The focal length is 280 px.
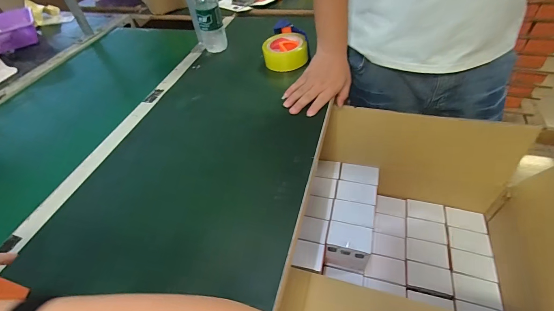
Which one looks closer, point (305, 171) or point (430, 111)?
point (305, 171)

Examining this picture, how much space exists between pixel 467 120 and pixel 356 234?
0.377 metres

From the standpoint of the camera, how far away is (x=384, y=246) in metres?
0.725

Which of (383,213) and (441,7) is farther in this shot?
(383,213)

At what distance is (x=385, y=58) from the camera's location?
601 mm

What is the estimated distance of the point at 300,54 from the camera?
679mm

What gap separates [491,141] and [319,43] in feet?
1.542

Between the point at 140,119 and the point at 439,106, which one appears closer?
the point at 140,119

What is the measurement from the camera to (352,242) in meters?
0.628

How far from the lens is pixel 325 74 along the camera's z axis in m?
0.583

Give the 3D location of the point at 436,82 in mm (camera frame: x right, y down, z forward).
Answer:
(348, -159, 615)

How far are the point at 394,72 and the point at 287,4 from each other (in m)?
0.545

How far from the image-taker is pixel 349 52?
2.192 feet

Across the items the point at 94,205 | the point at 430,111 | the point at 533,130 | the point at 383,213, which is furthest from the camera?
the point at 383,213

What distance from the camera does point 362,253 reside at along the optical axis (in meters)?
0.622

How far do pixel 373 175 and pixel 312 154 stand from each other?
30.8cm

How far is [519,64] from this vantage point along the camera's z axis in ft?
4.079

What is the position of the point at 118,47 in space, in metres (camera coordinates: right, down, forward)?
(-0.511, -0.346, 0.906)

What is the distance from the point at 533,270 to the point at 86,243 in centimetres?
82.1

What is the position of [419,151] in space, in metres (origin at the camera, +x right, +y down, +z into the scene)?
(0.408, -0.012, 0.806)

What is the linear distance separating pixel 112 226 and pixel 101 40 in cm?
73.4

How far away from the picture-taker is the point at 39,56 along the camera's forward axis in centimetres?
88.7

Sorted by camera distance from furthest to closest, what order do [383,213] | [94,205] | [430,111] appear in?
[383,213] → [430,111] → [94,205]
